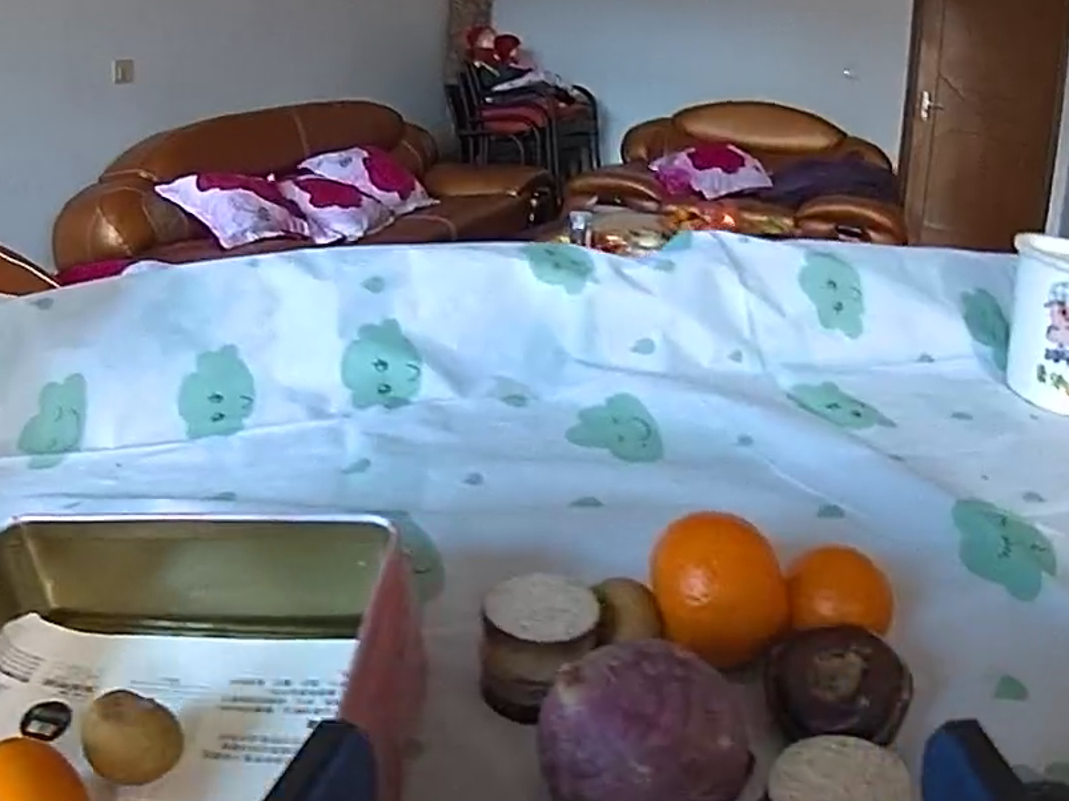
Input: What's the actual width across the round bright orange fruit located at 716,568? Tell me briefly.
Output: The real width of the round bright orange fruit located at 716,568 is roughly 1.4 inches.
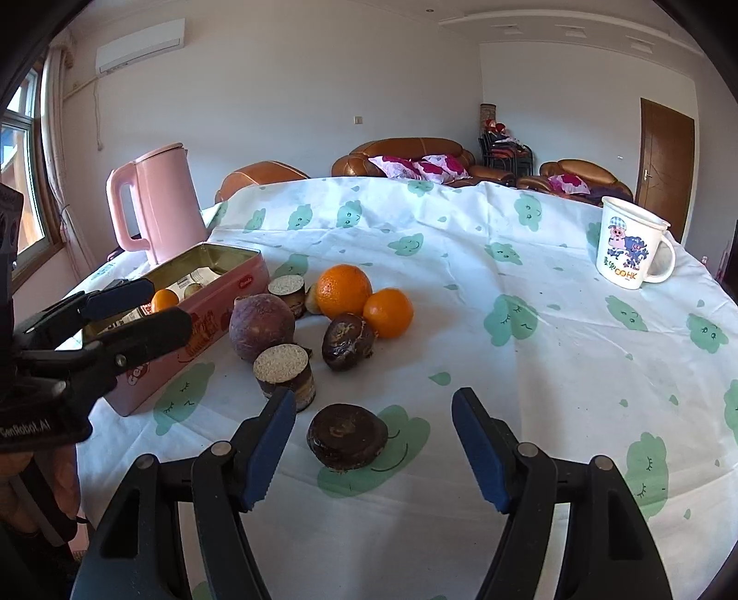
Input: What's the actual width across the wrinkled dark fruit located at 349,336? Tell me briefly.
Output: The real width of the wrinkled dark fruit located at 349,336 is roughly 1.4 inches.
